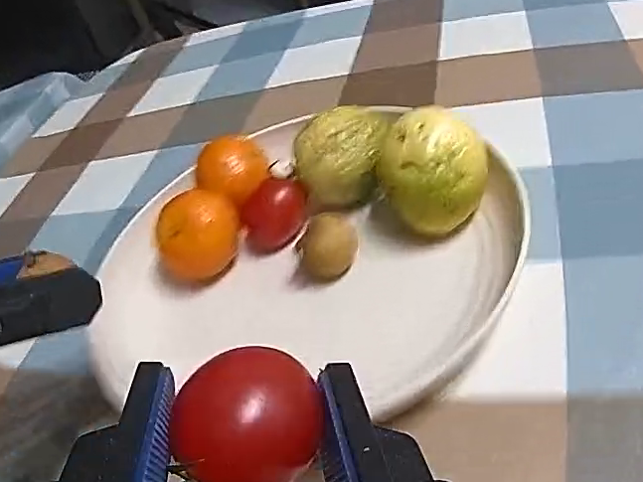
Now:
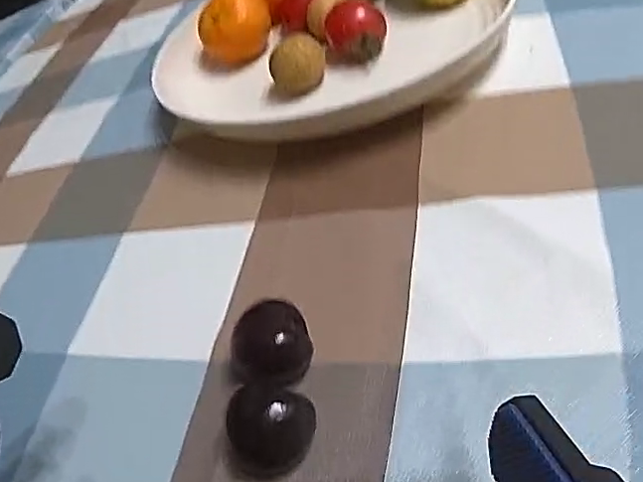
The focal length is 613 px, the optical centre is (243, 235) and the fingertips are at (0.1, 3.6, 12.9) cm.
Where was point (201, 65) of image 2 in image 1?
[155, 281]
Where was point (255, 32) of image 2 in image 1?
[219, 245]
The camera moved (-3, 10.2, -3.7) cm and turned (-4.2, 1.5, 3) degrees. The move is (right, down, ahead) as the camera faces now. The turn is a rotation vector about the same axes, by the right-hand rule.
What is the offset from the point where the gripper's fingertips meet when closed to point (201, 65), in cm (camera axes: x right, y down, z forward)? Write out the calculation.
Same point in image 1: (155, 281)
Lens distortion: small
Corrected for the turn = (155, 281) rotated by (4.2, -1.5, -3) degrees = (140, 241)
Parallax in y = 241 - 65 = 176 px
Pixels from centre = 241 - 235 = 6 px
Depth = (focal length * move down - pixels from centre * move ahead) / parallax = (613 * 10.2 - 6 * (-3.7)) / 176 = (6252.6 - (-22.2)) / 176 = 6274.8 / 176 = 35.7 cm
Right of the camera ~ -2.5 cm
Down from the camera ~ -10.2 cm
From the fingertips = (right, down, depth) - fingertips = (-2.5, -10.2, 35.7) - (0.1, 3.6, 12.9) = (-2.6, -13.8, 22.8) cm
Would the fingertips close on that exact spot? no
